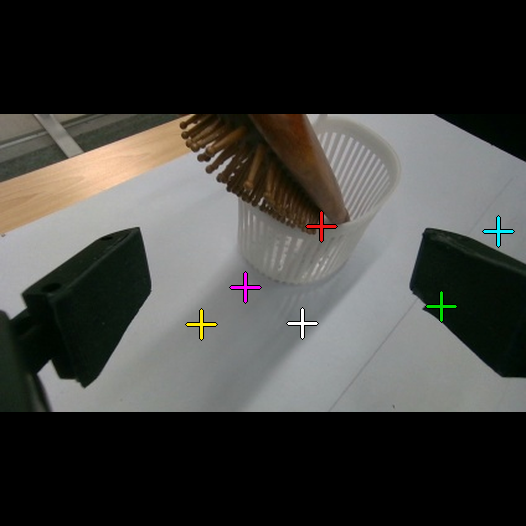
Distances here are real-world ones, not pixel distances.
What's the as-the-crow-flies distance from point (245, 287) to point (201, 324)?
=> 5.0 centimetres.
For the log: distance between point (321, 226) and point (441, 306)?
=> 9.9 centimetres.
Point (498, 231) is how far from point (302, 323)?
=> 27.7 centimetres.
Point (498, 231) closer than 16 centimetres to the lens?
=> No.
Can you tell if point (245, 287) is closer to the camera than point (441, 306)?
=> No.
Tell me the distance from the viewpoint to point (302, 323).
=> 23.2 centimetres.
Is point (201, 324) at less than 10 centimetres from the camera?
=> No.
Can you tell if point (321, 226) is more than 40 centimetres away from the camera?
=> No.
